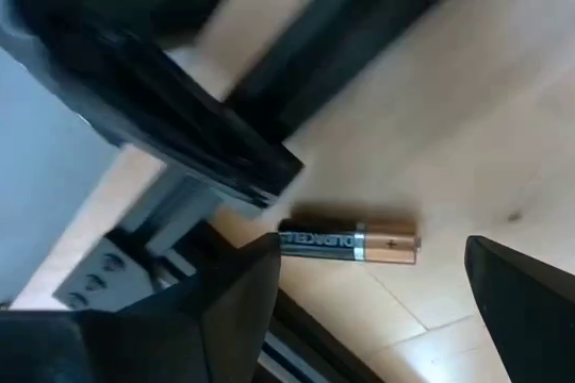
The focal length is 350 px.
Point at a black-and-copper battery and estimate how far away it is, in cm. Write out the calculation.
Location: (331, 239)
Endpoints: (347, 260), (350, 222)
Span in the image = sqrt((350 - 347)**2 + (260 - 222)**2) = 38 px
Actual span ~ 1.3 cm
Depth = focal length * actual span / span in the image = 350 * 1.3 / 38 = 12.0 cm
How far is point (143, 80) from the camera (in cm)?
7.8
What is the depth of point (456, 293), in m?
0.132
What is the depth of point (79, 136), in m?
0.136
